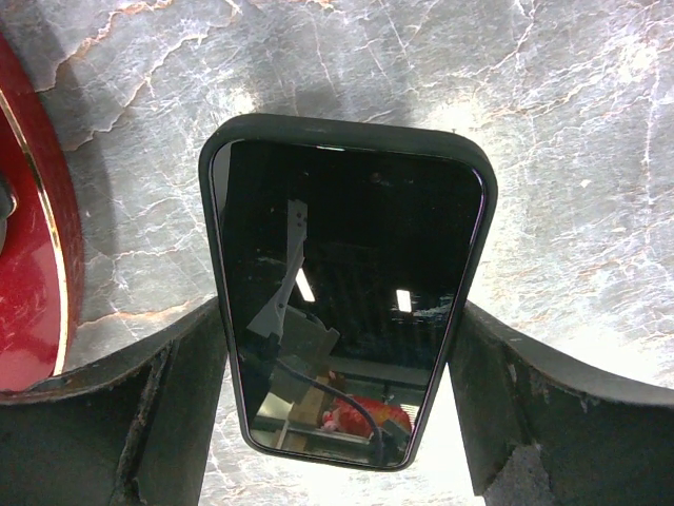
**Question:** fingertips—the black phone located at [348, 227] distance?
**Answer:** about 0.049 meters

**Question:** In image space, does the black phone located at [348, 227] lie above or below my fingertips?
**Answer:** above

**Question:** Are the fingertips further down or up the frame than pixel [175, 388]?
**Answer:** up

